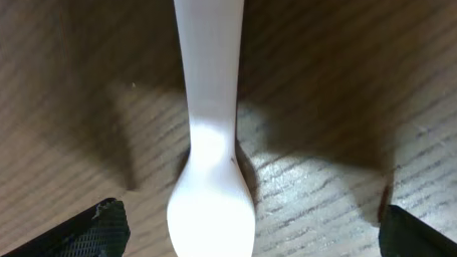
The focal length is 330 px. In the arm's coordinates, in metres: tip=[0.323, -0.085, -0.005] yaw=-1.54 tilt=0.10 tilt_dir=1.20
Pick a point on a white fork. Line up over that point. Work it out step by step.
White fork: at (210, 207)
Where the gripper would land: (249, 225)
Gap right in the picture ≈ -0.011 m
Gap up in the picture ≈ 0.007 m
Picture right, in the arm's axes = (cos(yaw), sin(yaw)) = (cos(-1.54), sin(-1.54)) = (0.031, -1.000)
Picture up, in the arm's axes = (-sin(yaw), cos(yaw)) = (1.000, 0.031)
Move = gap right × picture right + gap up × picture up = -0.011 × (0.031, -1.000) + 0.007 × (1.000, 0.031) = (0.007, 0.011) m
Goal = tip + move = (0.323, -0.085) + (0.007, 0.011) = (0.330, -0.074) m
Distance to move = √(0.007² + 0.011²) = 0.013 m
Lined up already (within 0.02 m)? 0.013 < 0.02, so yes
